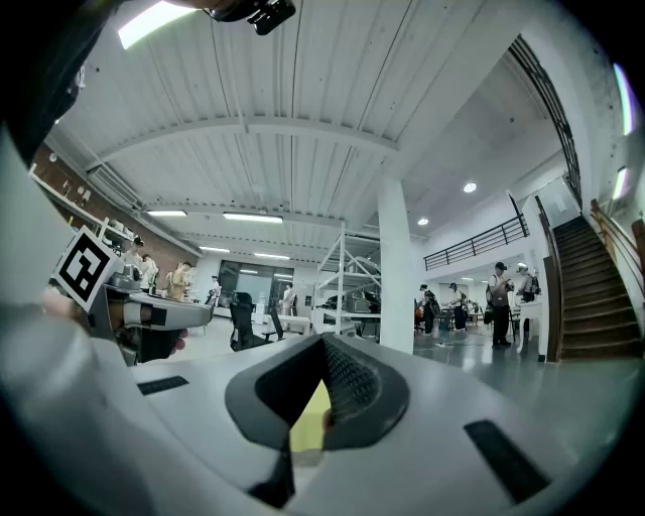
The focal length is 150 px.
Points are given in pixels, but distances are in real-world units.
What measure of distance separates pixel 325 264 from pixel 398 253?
168.9 centimetres

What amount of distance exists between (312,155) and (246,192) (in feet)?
5.066

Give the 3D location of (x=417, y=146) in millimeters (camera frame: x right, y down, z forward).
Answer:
(980, -1185, 1219)

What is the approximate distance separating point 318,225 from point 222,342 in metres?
3.337

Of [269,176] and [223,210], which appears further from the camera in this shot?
[223,210]

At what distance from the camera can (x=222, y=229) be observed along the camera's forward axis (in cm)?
417.6

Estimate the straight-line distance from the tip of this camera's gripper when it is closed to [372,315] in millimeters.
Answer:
1562

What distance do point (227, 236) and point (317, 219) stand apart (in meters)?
3.481

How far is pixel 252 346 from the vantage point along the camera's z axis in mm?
1731

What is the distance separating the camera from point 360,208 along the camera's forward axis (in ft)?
9.108

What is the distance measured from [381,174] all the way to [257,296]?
16.083ft

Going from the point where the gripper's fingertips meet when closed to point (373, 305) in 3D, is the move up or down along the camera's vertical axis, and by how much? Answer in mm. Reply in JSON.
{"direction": "down", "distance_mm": 457}

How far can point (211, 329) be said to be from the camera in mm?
3557

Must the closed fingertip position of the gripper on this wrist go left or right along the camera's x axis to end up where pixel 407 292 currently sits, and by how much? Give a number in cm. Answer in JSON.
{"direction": "right", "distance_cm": 81.8}

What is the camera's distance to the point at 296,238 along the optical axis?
455.3 cm

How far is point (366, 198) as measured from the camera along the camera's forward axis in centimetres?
244.5

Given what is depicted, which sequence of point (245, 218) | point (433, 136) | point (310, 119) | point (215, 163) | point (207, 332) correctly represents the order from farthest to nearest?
point (207, 332)
point (245, 218)
point (215, 163)
point (310, 119)
point (433, 136)

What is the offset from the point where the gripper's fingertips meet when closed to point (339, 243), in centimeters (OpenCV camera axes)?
(20.5, -26.8, 177.8)

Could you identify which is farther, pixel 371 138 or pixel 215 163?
pixel 215 163

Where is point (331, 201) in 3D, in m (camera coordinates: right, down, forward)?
(0.145, -1.108, 2.725)

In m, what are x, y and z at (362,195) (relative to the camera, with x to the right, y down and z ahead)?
(0.676, -1.138, 2.483)

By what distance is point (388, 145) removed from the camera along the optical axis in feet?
4.501

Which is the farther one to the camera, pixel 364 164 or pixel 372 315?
pixel 364 164

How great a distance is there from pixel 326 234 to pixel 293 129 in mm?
2975

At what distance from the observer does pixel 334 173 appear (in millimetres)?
2091

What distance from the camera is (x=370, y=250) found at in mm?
2065

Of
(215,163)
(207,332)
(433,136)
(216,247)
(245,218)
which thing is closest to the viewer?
(433,136)
